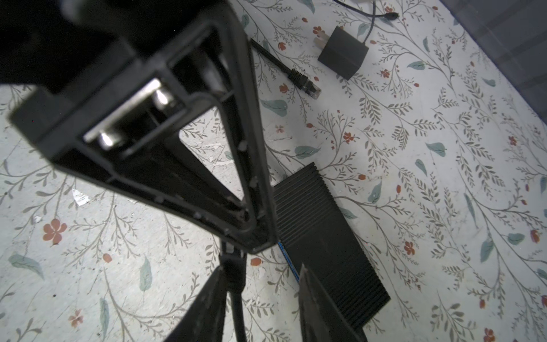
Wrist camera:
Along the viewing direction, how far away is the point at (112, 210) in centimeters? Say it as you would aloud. seventeen centimetres
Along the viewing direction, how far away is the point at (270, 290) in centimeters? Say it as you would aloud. nineteen centimetres
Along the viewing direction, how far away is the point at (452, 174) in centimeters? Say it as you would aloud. twenty-five centimetres
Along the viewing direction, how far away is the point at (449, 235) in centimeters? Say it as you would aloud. twenty-four centimetres
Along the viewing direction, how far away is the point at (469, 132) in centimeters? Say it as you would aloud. twenty-seven centimetres
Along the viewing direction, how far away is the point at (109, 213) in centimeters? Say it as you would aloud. seventeen centimetres
